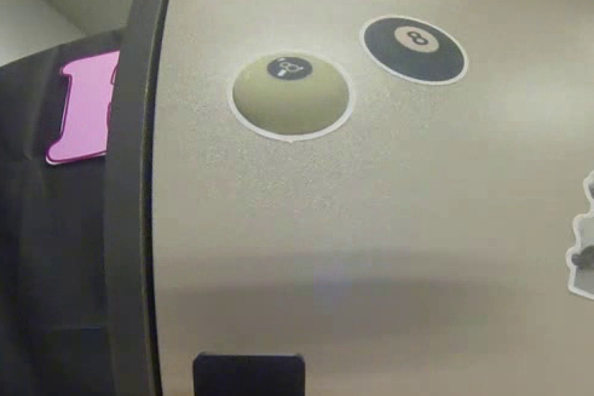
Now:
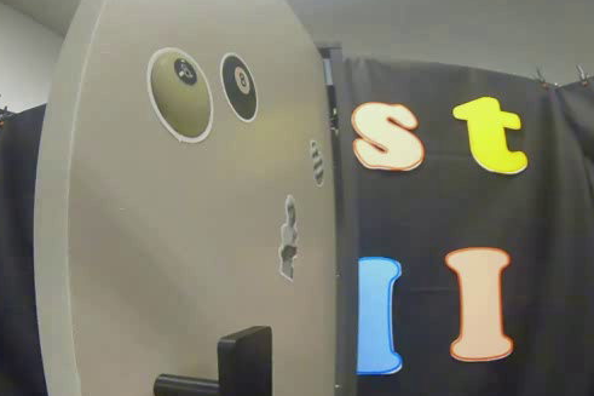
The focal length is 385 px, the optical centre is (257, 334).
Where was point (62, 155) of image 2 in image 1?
moved
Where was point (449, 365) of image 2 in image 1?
hidden
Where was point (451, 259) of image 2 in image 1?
hidden
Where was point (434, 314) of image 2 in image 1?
hidden
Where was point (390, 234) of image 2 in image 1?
hidden
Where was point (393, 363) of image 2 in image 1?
hidden
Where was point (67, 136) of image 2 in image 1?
moved
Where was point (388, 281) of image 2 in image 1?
hidden
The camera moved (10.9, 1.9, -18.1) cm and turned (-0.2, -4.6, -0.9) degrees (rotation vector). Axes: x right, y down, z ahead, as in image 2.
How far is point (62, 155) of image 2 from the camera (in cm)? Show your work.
Match in image 1: it moved, so can't triangulate
Estimated depth ≈ 8.5 cm
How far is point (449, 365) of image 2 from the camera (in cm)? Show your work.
Match in image 1: hidden, so can't triangulate
Estimated depth ≈ 82.1 cm
